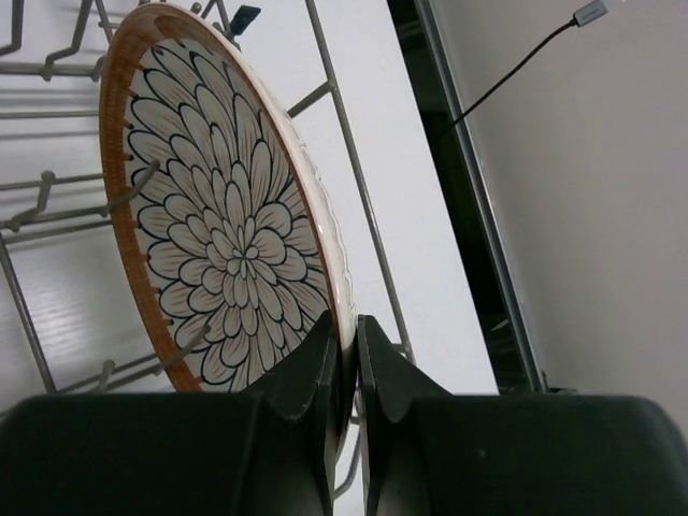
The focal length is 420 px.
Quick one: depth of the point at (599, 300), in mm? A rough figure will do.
About 633 mm.
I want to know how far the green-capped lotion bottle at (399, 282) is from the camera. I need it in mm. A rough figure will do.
I'd need a view that shows the green-capped lotion bottle, and this one doesn't.
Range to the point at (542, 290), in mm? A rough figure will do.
About 693 mm.
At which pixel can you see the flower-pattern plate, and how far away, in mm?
(220, 231), 203 mm
